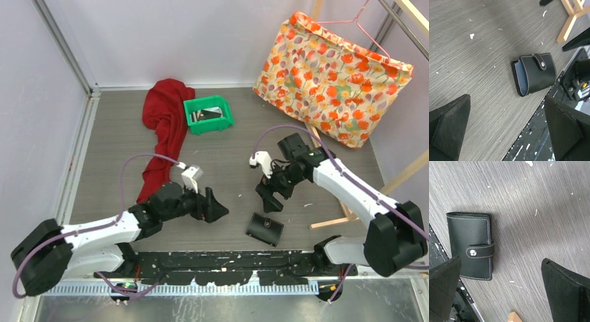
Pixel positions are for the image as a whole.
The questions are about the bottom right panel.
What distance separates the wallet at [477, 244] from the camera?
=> 0.214 metres.
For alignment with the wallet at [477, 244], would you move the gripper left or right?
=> Left.
